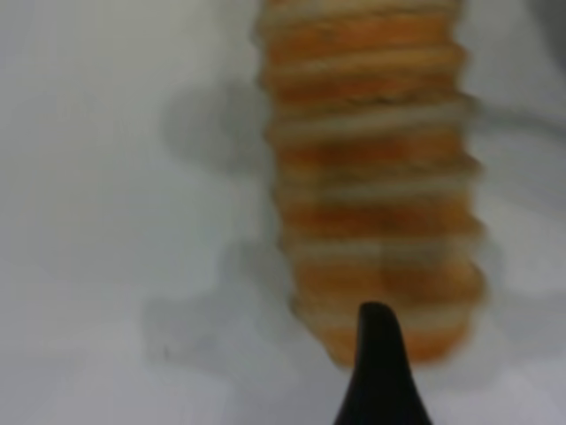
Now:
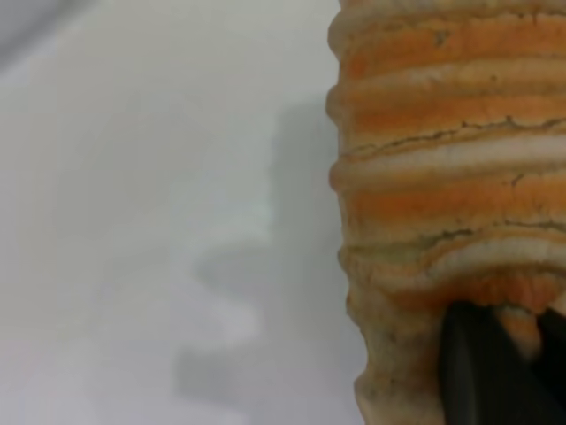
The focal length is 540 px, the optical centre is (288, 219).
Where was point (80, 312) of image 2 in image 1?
out of view
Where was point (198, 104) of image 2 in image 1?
out of view
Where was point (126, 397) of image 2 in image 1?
[80, 278]
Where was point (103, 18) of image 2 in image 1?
out of view
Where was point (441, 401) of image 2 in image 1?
on the gripper
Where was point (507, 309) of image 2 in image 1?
moved
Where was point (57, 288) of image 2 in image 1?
out of view
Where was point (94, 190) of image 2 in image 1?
out of view
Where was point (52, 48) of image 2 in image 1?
out of view
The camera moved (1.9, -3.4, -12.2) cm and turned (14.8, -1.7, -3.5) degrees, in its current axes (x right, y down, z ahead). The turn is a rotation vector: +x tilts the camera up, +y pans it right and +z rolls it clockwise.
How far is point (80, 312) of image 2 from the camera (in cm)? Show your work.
In image 1: out of view, so can't triangulate
Depth by eye ~ 32.0 cm
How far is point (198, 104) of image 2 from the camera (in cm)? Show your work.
In image 1: out of view, so can't triangulate
Depth by eye ~ 33.6 cm
